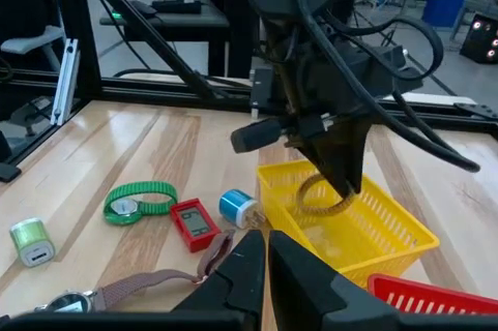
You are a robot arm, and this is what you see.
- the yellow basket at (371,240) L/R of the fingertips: Right
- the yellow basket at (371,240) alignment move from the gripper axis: Right: 131 mm, down: 120 mm
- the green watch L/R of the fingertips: Left
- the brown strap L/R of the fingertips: Left
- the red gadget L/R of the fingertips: Left
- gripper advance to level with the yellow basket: 213 mm
